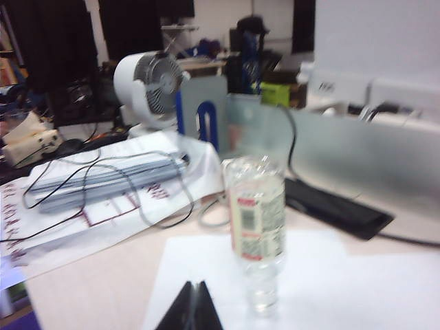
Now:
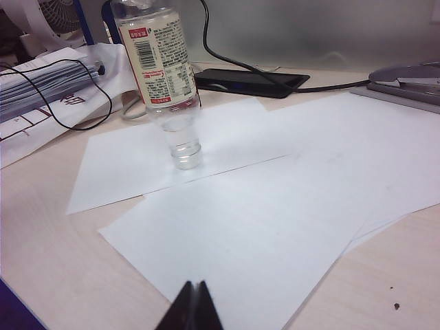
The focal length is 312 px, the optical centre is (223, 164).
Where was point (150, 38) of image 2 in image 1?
[256, 208]
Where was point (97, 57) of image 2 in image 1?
[185, 148]
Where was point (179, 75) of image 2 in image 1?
[274, 239]
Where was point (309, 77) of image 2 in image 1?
[394, 217]
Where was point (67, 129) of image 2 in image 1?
[149, 225]
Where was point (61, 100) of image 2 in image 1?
[148, 191]
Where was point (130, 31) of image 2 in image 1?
[238, 200]
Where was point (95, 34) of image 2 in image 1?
[188, 128]
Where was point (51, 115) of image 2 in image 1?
[138, 207]
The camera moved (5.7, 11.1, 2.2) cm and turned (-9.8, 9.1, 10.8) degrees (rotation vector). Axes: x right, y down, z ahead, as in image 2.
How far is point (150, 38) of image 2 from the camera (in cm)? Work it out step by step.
In image 1: (256, 208)
Lens distortion: small
Without the rotation = (256, 208) rotated by (9.8, -9.1, -10.8) degrees = (209, 152)
Shift in y = 152 - 38 = 114 px
Pixels from centre = 152 - 164 = -12 px
Depth = (focal length * move down - pixels from centre * move ahead) / shift = (312 * 11.1 - (-12) * 2.2) / 114 = (3463.2 - (-26.4)) / 114 = 3489.6 / 114 = 30.6 cm
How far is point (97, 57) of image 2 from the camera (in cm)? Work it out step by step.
In image 1: (185, 148)
Lens distortion: small
Without the rotation = (185, 148) rotated by (9.8, -9.1, -10.8) degrees = (124, 105)
Shift in y = 105 - 57 = 48 px
Pixels from centre = 105 - 164 = -59 px
Depth = (focal length * move down - pixels from centre * move ahead) / shift = (312 * 11.1 - (-59) * 2.2) / 48 = (3463.2 - (-129.8)) / 48 = 3593 / 48 = 74.9 cm
